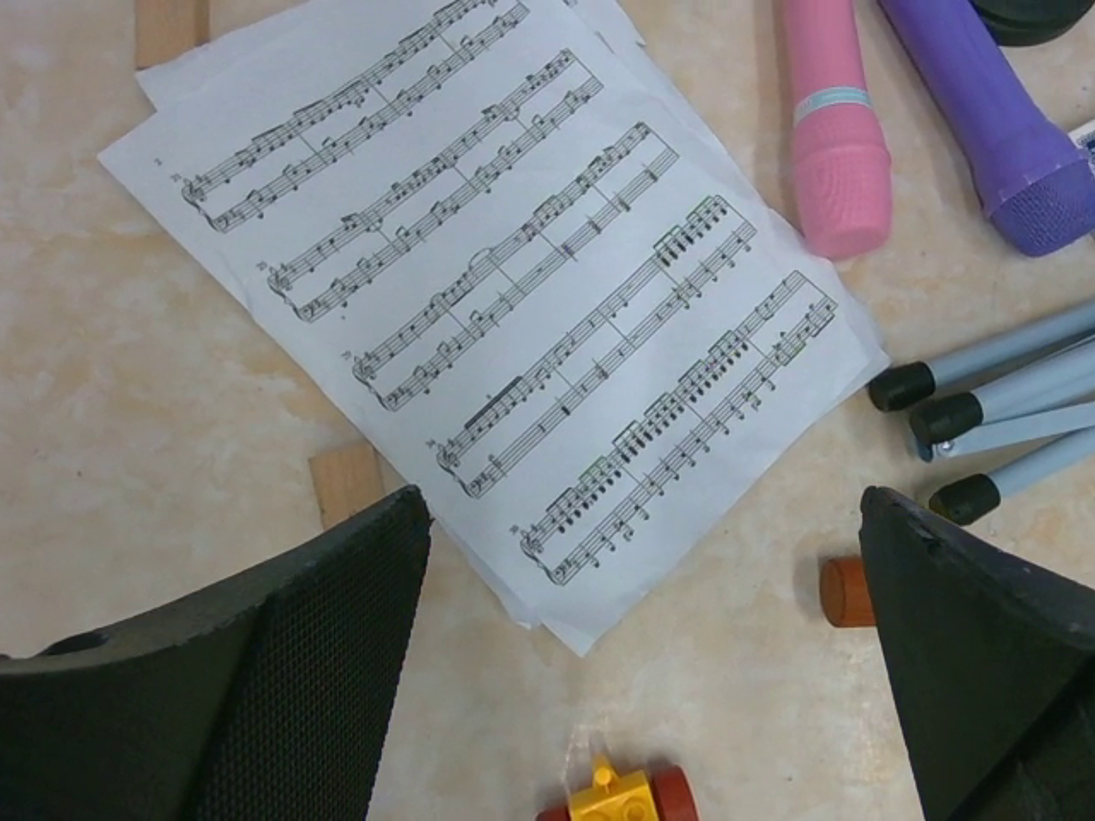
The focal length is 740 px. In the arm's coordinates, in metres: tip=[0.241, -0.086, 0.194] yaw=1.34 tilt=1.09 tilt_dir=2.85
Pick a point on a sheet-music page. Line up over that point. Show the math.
Sheet-music page: at (580, 334)
Where the gripper would land: (594, 543)
Error right in the picture ≈ -0.008 m
Error up in the picture ≈ 0.094 m
Picture right, in the arm's axes = (cos(yaw), sin(yaw)) = (cos(1.34), sin(1.34)) = (0.229, 0.973)
Picture up, in the arm's axes = (-sin(yaw), cos(yaw)) = (-0.973, 0.229)
Move = error right * picture right + error up * picture up = -0.008 * (0.229, 0.973) + 0.094 * (-0.973, 0.229) = (-0.093, 0.014) m
Target = tip + move = (0.241, -0.086) + (-0.093, 0.014) = (0.148, -0.072) m
Length of the move = sqrt((-0.093)^2 + 0.014^2) = 0.094 m
Already lined up (within 0.02 m)? 0.094 >= 0.02, so no
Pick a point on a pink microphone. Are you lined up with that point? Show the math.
Pink microphone: at (842, 158)
Where the gripper would land: (594, 543)
Error right in the picture ≈ 0.104 m
Error up in the picture ≈ 0.166 m
Picture right, in the arm's axes = (cos(yaw), sin(yaw)) = (cos(1.34), sin(1.34)) = (0.229, 0.973)
Picture up, in the arm's axes = (-sin(yaw), cos(yaw)) = (-0.973, 0.229)
Move = error right * picture right + error up * picture up = 0.104 * (0.229, 0.973) + 0.166 * (-0.973, 0.229) = (-0.138, 0.139) m
Target = tip + move = (0.241, -0.086) + (-0.138, 0.139) = (0.103, 0.053) m
Length of the move = sqrt((-0.138)^2 + 0.139^2) = 0.196 m
Lined up (within 0.02 m)? 0.196 >= 0.02, so no
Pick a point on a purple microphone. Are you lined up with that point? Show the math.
Purple microphone: at (1039, 192)
Where the gripper would land: (594, 543)
Error right in the picture ≈ 0.197 m
Error up in the picture ≈ 0.157 m
Picture right, in the arm's axes = (cos(yaw), sin(yaw)) = (cos(1.34), sin(1.34)) = (0.229, 0.973)
Picture up, in the arm's axes = (-sin(yaw), cos(yaw)) = (-0.973, 0.229)
Move = error right * picture right + error up * picture up = 0.197 * (0.229, 0.973) + 0.157 * (-0.973, 0.229) = (-0.108, 0.228) m
Target = tip + move = (0.241, -0.086) + (-0.108, 0.228) = (0.133, 0.142) m
Length of the move = sqrt((-0.108)^2 + 0.228^2) = 0.252 m
Lined up (within 0.02 m)? 0.252 >= 0.02, so no
